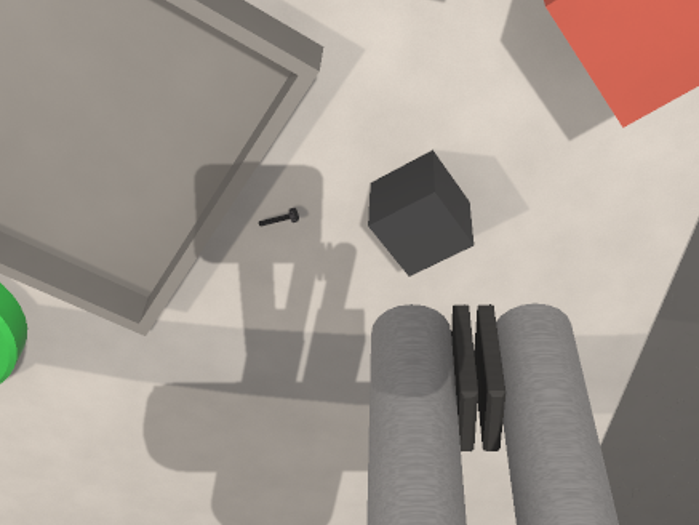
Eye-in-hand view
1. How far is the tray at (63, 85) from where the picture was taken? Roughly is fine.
Roughly 395 mm.
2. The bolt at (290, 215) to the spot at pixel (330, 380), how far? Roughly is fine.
Roughly 122 mm.
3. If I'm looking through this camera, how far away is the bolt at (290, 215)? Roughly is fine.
Roughly 429 mm.
